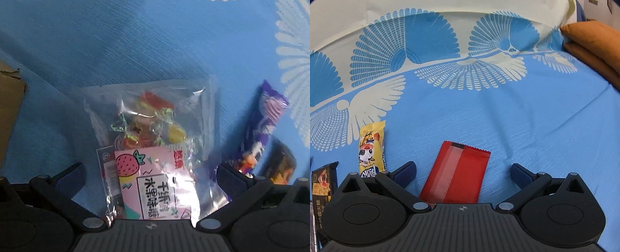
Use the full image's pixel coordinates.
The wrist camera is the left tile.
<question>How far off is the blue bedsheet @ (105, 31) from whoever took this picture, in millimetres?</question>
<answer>125 millimetres</answer>
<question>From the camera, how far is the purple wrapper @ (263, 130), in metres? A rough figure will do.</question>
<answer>0.15 metres</answer>
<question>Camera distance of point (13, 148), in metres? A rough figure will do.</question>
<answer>0.12 metres</answer>
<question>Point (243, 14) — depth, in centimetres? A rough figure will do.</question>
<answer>15 centimetres</answer>
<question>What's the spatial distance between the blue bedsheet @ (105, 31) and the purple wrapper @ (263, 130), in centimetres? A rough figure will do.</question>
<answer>15 centimetres</answer>
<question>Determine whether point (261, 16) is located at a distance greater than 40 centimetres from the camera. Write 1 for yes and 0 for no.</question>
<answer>0</answer>
